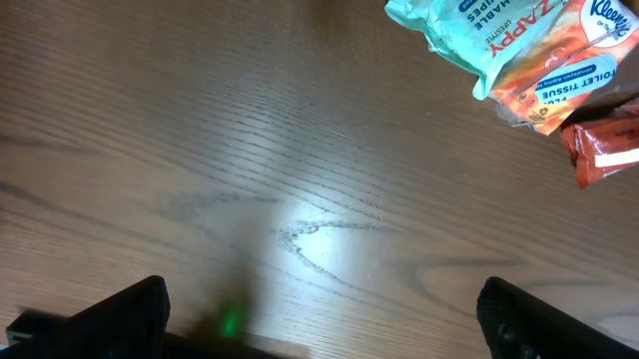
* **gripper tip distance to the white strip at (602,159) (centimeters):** 22.2
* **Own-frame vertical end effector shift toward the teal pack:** up
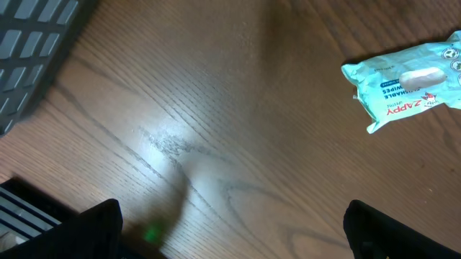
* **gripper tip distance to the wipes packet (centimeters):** 24.7
